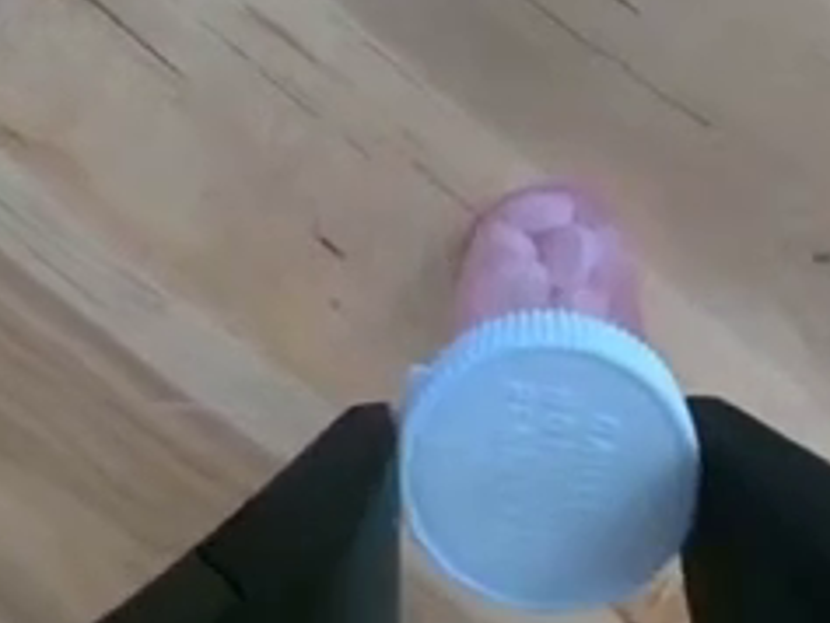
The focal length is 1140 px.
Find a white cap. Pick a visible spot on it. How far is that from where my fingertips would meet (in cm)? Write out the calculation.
Where the fingertips would meet: pixel (555, 450), depth ~ 10.9 cm
White cap: pixel (548, 446), depth ~ 9.6 cm
Ahead = object depth - fingertip depth = 9.6 - 10.9 = -1.3 cm
Right of the fingertips ~ -0.2 cm
Down from the fingertips ~ -0.2 cm
Distance = sqrt(ahead**2 + right**2 + down**2) = sqrt((-1.3)**2 + (-0.2)**2 + (-0.2)**2) = 1.3 cm
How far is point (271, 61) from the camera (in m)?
0.156
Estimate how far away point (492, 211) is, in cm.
15.6
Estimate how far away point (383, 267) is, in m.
0.164
